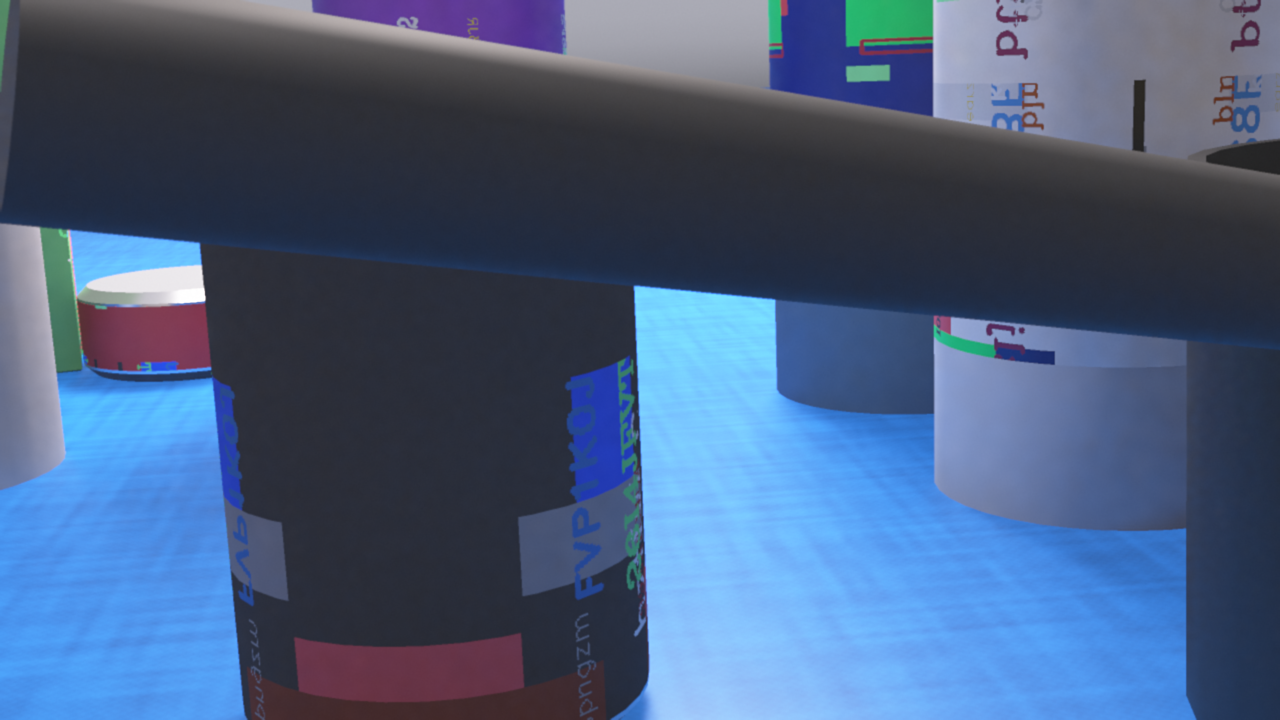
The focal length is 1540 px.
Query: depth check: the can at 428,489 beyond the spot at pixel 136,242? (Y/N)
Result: N.
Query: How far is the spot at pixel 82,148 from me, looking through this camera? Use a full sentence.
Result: Measured from the camera, the spot at pixel 82,148 is 123 mm away.
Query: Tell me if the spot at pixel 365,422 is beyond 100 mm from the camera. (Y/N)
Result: Y.
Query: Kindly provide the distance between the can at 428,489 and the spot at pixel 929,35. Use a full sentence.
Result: As the crow flies, the can at 428,489 to the spot at pixel 929,35 is 286 mm.
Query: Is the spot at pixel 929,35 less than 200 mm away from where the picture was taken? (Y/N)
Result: N.
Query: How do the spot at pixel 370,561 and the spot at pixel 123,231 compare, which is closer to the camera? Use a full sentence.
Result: Between the spot at pixel 123,231 and the spot at pixel 370,561, the nearer to the camera turns out to be the spot at pixel 123,231.
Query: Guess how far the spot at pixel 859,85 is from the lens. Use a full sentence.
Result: The z-distance from the camera to the spot at pixel 859,85 is 476 mm.
